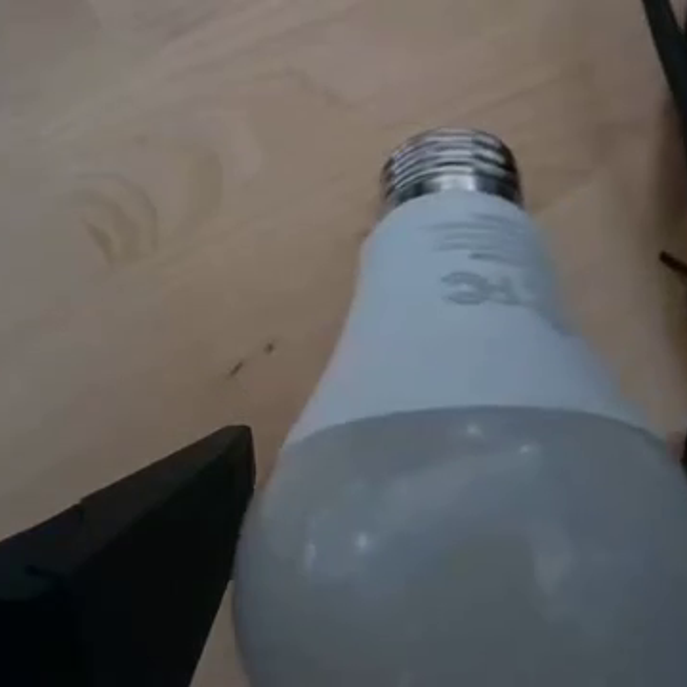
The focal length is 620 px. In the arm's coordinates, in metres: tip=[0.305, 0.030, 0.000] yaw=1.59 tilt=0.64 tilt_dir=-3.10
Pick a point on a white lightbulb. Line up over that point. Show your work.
White lightbulb: at (462, 476)
Going straight down, the gripper lands at: (469, 456)
Gap right in the picture ~ -0.004 m
Gap up in the picture ~ -0.008 m
Picture right, in the arm's axes = (cos(yaw), sin(yaw)) = (cos(1.59), sin(1.59)) = (-0.019, 1.000)
Picture up, in the arm's axes = (-sin(yaw), cos(yaw)) = (-1.000, -0.019)
Move = gap right * picture right + gap up * picture up = -0.004 * (-0.019, 1.000) + (-0.008) * (-1.000, -0.019) = (0.008, -0.004) m
New position = tip + move = (0.305, 0.030) + (0.008, -0.004) = (0.313, 0.026) m
Length of the move = sqrt(0.008**2 + (-0.004)**2) = 0.009 m
Lined up to begin with (within 0.02 m)? 0.009 < 0.02, so yes
